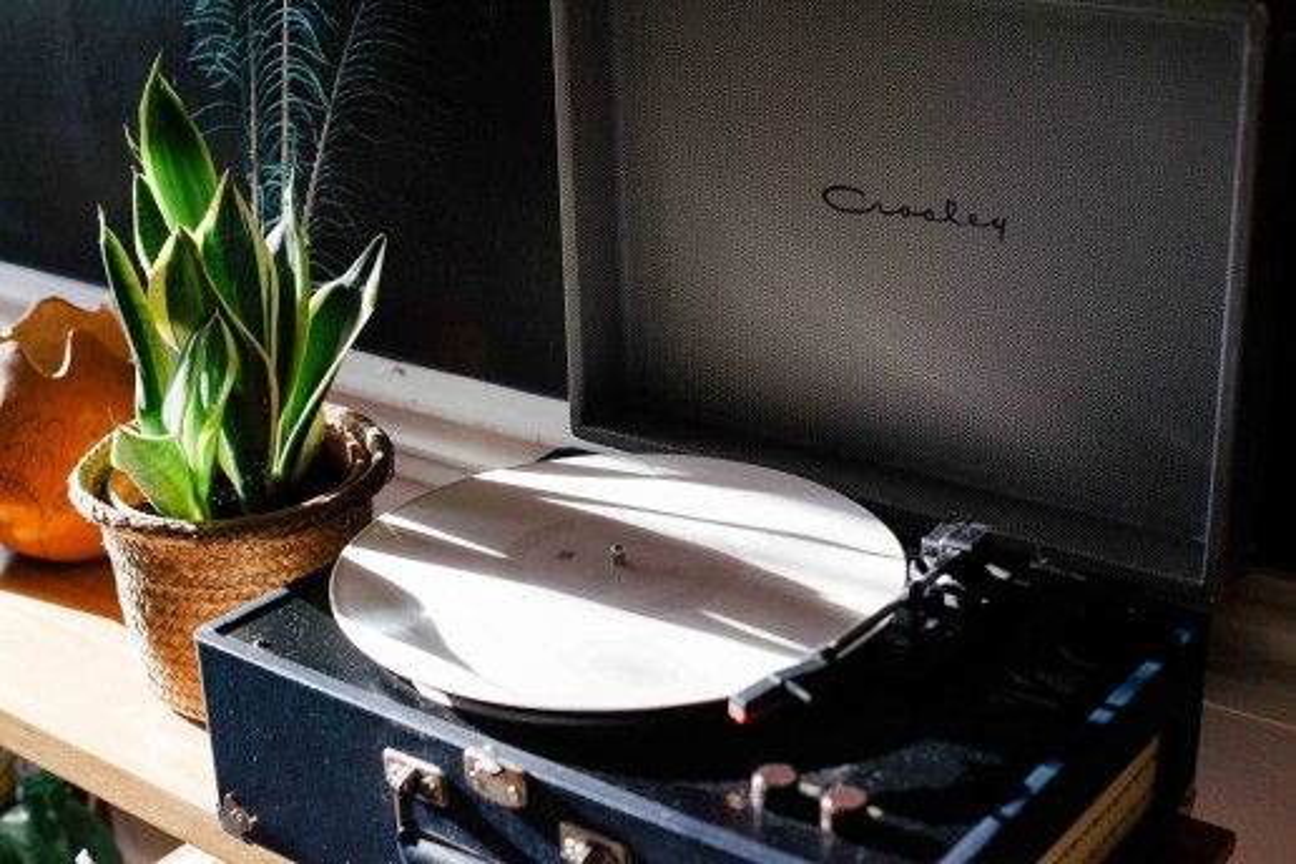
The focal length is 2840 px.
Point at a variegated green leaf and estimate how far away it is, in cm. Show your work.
Position in the image: (327, 347)
Endpoints: (277, 475), (380, 234)
Size in pixels = √((380 - 277)² + (475 - 234)²) = 262 px
True size ≈ 14.5 cm
Distance from the camera = focal length · true size / size in pixels = 2840 · 14.5 / 262 = 157.2 cm
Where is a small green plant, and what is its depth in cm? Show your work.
Position in the image: (222, 330)
Endpoints: (156, 64), (247, 511)
Size in pixels = √((247 - 156)² + (511 - 64)²) = 456 px
True size ≈ 24.9 cm
Distance from the camera = focal length · true size / size in pixels = 2840 · 24.9 / 456 = 155.1 cm
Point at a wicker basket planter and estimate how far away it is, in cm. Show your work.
Position in the image: (222, 551)
Endpoints: (121, 606), (393, 458)
Size in pixels = √((393 - 121)² + (606 - 458)²) = 310 px
True size ≈ 16.9 cm
Distance from the camera = focal length · true size / size in pixels = 2840 · 16.9 / 310 = 154.8 cm
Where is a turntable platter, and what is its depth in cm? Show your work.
Position in the image: (614, 581)
Endpoints: (332, 601), (900, 561)
Size in pixels = √((900 - 332)² + (601 - 561)²) = 569 px
True size ≈ 29.2 cm
Distance from the camera = focal length · true size / size in pixels = 2840 · 29.2 / 569 = 145.7 cm
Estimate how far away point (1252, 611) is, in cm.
153.7
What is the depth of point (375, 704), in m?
1.375
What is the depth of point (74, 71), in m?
2.005
